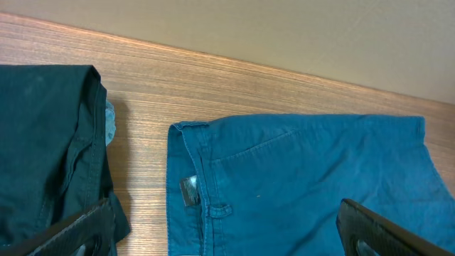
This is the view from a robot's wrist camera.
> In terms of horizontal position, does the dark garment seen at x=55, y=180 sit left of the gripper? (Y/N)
Y.
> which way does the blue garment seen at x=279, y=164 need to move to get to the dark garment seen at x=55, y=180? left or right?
left
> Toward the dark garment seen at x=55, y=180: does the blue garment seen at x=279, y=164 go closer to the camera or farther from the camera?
closer
